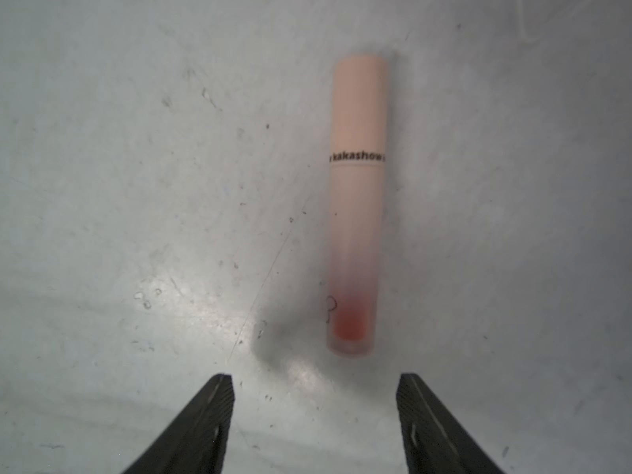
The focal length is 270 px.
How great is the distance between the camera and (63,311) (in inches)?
4.63

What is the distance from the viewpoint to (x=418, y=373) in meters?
0.107

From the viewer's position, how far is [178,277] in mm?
111

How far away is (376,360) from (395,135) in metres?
0.082

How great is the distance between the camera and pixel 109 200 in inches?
4.33

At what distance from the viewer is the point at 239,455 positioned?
11.9 centimetres

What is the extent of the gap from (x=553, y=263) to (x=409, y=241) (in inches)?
2.04

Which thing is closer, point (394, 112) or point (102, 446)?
point (394, 112)

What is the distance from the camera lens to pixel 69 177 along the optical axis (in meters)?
0.111

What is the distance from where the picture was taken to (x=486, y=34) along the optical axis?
9.1 cm

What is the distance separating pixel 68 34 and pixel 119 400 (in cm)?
14.6

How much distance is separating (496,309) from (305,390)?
82 millimetres

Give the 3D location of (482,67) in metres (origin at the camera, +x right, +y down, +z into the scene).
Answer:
(0.058, -0.055, 0.092)

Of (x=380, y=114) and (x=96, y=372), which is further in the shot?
(x=96, y=372)

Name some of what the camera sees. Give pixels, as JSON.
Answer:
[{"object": "frosted pink tube", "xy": [357, 204]}]

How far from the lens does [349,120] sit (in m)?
0.087

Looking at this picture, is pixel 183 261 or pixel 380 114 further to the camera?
pixel 183 261

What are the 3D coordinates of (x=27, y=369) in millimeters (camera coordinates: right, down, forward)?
(-135, 58, 123)
